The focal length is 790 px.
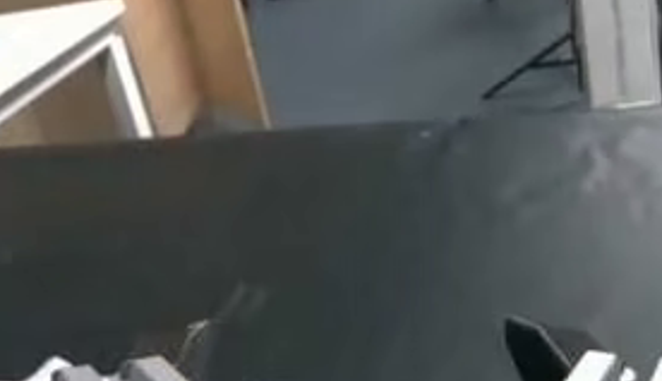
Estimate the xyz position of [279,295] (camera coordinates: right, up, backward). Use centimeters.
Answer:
(-3.2, -6.5, -49.8)

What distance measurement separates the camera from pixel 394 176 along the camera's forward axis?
0.60 meters

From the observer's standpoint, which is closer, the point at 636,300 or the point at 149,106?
the point at 636,300

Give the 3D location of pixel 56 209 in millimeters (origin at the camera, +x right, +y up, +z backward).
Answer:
(-234, -16, -670)

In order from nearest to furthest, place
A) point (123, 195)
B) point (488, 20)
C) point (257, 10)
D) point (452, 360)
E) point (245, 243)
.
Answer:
point (452, 360) → point (245, 243) → point (123, 195) → point (488, 20) → point (257, 10)

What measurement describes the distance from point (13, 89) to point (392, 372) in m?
0.86

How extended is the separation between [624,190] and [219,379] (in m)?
0.28

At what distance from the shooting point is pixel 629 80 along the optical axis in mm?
1283

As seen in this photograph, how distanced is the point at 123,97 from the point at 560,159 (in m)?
1.00

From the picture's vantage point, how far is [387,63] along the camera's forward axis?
118.52 inches

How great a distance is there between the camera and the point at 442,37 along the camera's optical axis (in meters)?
3.11

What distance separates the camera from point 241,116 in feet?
8.23

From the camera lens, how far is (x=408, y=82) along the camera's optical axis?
9.179 ft

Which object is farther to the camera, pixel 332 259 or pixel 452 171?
pixel 452 171

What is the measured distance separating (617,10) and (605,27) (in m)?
0.03

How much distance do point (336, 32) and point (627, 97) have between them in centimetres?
227.8

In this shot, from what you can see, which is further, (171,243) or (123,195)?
(123,195)

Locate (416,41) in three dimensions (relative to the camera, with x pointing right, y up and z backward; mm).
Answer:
(338, 593, -3126)

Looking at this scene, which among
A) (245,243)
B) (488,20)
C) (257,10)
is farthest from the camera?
(257,10)

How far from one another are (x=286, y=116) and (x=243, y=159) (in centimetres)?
212.0

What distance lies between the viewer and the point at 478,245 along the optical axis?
0.50 m

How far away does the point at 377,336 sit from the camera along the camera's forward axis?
44.7 centimetres

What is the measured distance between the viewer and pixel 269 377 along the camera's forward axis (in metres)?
0.44
